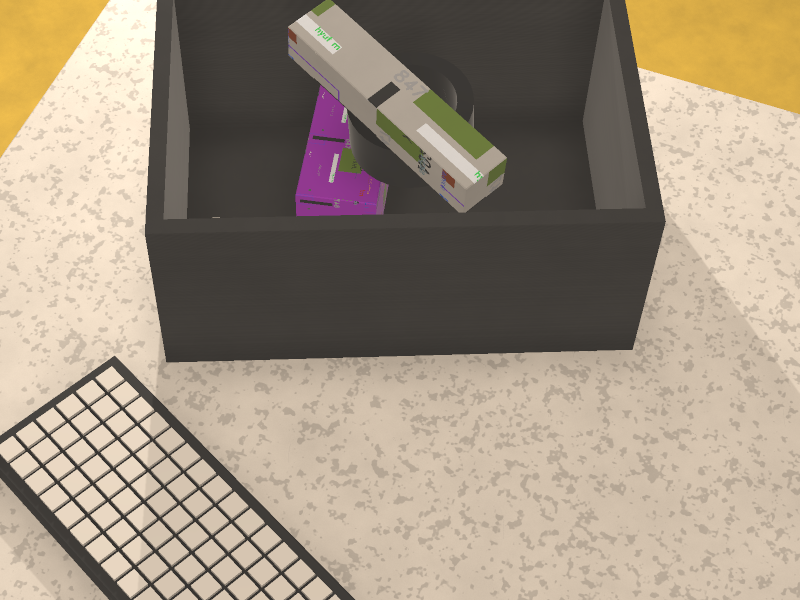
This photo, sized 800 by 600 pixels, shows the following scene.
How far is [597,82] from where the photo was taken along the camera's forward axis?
54.48 inches

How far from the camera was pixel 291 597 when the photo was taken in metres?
1.18

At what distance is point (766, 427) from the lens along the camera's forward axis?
1.29 m

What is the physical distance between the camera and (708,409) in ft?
4.25

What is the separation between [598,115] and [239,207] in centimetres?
31.8

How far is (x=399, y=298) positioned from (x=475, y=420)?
0.12 meters

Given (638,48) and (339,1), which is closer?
(339,1)

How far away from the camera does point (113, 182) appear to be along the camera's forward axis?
1414mm

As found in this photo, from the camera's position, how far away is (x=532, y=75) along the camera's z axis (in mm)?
1413

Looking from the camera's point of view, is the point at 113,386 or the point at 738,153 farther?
the point at 738,153

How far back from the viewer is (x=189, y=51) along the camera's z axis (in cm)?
136.8

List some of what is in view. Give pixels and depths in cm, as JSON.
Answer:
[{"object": "box", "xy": [396, 106], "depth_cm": 124.9}]

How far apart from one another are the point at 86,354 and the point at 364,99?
0.31 metres

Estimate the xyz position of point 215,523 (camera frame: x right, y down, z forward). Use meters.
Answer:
(-0.137, 0.167, 1.206)

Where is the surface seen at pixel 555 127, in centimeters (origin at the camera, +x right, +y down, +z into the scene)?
(14.0, -15.6, 146.0)

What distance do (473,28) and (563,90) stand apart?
0.12 meters

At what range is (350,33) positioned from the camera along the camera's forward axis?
128.0 centimetres
